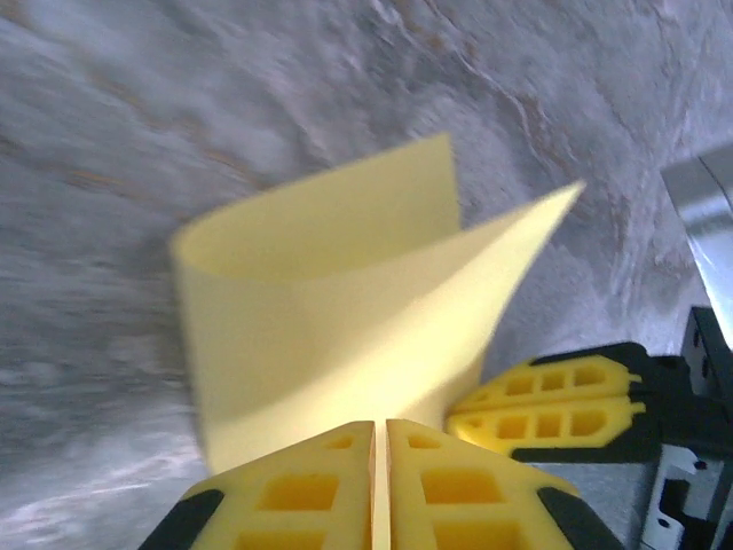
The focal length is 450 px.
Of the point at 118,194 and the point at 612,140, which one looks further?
the point at 612,140

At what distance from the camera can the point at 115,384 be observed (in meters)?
0.09

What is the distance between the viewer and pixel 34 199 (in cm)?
7.8

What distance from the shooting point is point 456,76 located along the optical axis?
0.14m

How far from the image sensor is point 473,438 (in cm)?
14.9

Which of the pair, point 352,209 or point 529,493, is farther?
point 352,209

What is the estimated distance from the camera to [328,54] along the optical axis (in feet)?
0.35

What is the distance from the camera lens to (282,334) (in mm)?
111

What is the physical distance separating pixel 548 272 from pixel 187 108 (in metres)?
0.16

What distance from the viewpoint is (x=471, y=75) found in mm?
140

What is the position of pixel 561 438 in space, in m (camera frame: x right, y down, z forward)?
(0.055, 0.047, 0.130)

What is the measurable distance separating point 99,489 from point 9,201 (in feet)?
0.20

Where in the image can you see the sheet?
[332, 298]

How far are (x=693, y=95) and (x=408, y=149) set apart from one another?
0.23m

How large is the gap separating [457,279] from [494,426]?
50 mm

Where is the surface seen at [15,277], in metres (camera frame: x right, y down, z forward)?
(-0.063, 0.000, 0.078)

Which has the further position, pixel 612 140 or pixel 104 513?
pixel 612 140

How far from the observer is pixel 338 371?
12.6 cm
